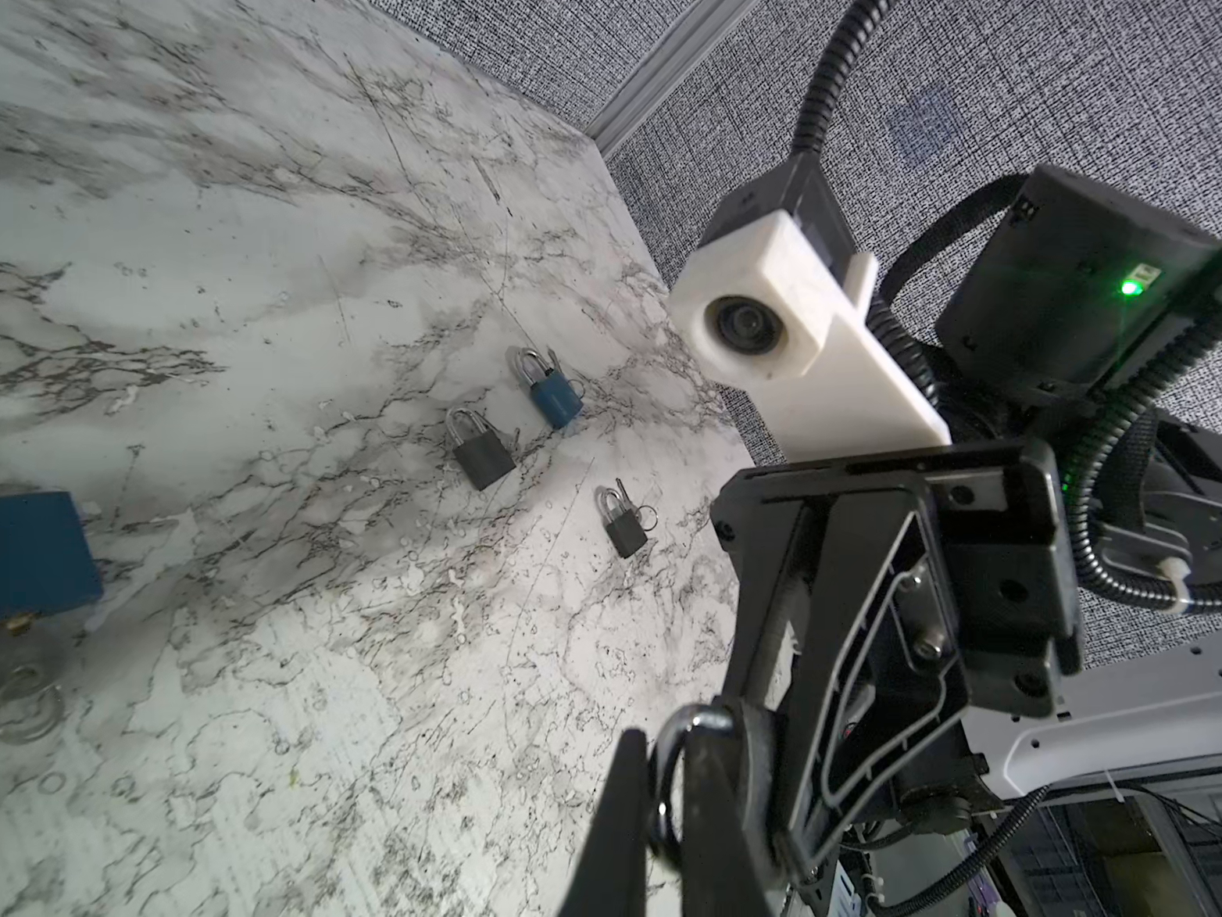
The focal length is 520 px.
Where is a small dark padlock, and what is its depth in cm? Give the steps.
Pixel: (619, 514)
Opposite edges: (616, 488), (641, 547)
Apparent size = √((641 − 616)² + (547 − 488)²) = 64 px
Physical size ≈ 5.1 cm
Depth = focal length × physical size / apparent size = 520 × 5.1 / 64 = 41.4 cm
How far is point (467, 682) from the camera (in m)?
0.266
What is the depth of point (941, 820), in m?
0.396
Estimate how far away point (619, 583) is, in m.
0.389
